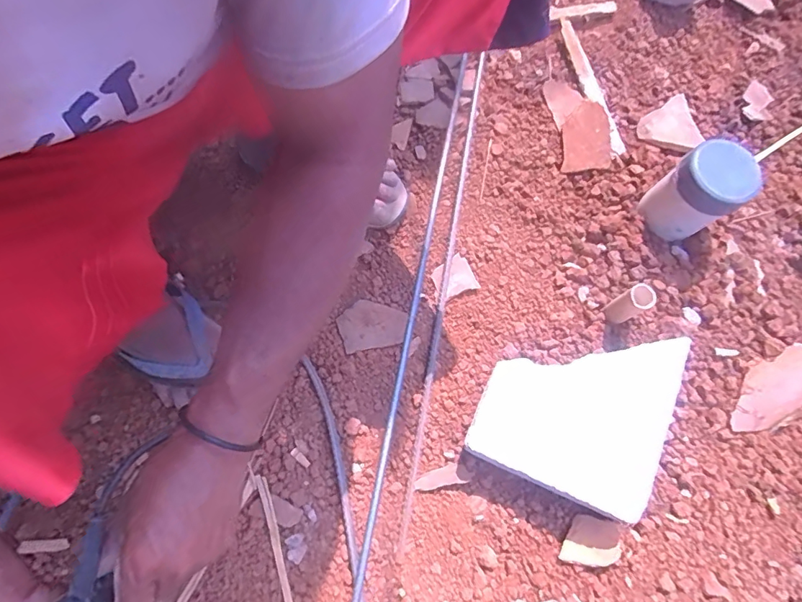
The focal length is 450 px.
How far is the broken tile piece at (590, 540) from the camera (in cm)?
53.2
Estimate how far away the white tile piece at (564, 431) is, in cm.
52.3
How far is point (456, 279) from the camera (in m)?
0.64
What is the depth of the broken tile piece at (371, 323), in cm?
61.9
